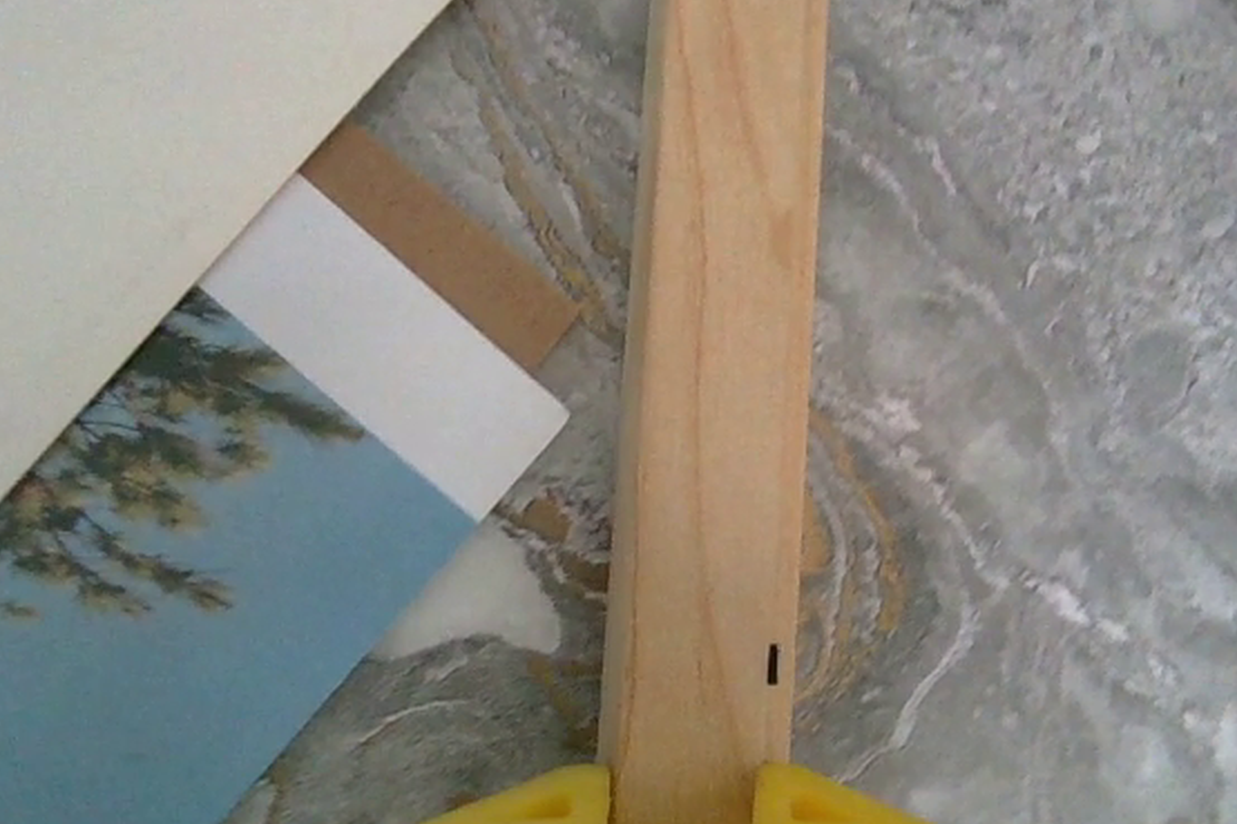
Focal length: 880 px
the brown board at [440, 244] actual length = 3 cm.
